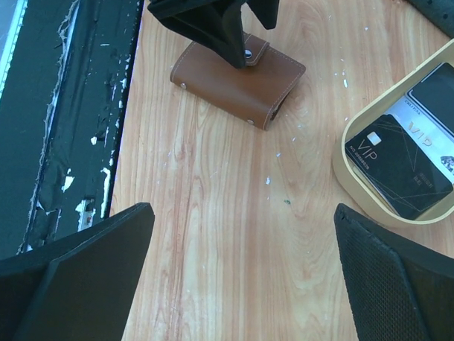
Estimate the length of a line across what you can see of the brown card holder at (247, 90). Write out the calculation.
True span ≈ 10.3 cm
Edge pixels: (189, 45), (284, 98)
Apparent span = √((284 − 189)² + (98 − 45)²) = 109 px
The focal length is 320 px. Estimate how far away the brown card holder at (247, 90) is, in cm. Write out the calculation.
Depth = focal length × true span / apparent span = 320 × 10.3 / 109 = 30.2 cm
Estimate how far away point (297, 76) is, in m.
0.290
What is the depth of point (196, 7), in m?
0.213
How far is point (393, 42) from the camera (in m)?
0.328
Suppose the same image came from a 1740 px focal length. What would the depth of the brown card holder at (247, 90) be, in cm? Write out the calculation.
Depth = focal length × true span / apparent span = 1740 × 10.3 / 109 = 164.4 cm
